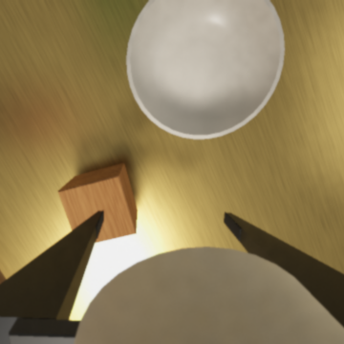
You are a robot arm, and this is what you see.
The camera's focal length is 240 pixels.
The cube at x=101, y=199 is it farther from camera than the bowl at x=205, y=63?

no

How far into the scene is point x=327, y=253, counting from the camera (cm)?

28.1

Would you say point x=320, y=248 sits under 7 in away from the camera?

no

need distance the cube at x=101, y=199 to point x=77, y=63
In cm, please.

12.7

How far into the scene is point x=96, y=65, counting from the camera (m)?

0.208

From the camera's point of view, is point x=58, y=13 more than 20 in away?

no

